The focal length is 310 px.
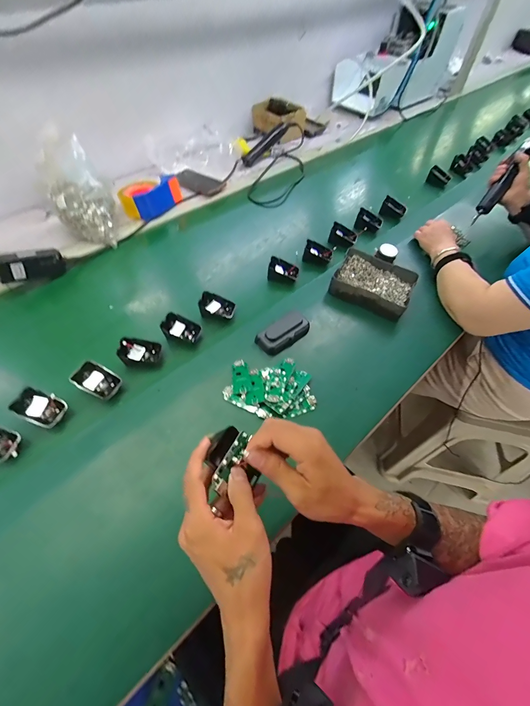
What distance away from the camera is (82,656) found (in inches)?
13.49

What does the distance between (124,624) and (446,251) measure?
844mm

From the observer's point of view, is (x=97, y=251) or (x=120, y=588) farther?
(x=97, y=251)

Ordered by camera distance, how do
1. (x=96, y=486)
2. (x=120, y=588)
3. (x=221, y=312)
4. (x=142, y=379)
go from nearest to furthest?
1. (x=120, y=588)
2. (x=96, y=486)
3. (x=142, y=379)
4. (x=221, y=312)

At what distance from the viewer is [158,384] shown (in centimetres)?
51.7

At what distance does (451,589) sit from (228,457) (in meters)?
0.238

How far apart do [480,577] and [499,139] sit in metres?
1.486

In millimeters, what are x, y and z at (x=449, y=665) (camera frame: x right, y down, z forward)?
(131, 223, 218)

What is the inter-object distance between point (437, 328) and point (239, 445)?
528mm

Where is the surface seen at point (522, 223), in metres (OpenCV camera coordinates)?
(0.648, -0.325, 0.769)

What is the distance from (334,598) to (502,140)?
1562 mm

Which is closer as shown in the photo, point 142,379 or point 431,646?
point 431,646

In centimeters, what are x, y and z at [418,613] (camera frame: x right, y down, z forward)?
(14.1, 23.9, 28.1)

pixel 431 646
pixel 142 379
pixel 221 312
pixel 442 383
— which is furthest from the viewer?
pixel 442 383

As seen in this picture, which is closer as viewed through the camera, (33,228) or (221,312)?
(221,312)

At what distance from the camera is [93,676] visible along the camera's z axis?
33.6cm

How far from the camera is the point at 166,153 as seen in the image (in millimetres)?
912

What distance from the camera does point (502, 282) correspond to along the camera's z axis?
1.847 ft

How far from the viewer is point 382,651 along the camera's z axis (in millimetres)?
272

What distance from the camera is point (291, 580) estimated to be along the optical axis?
0.610 meters

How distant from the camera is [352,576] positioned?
1.550ft

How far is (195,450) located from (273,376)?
0.801 feet

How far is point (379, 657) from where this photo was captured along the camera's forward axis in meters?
0.266
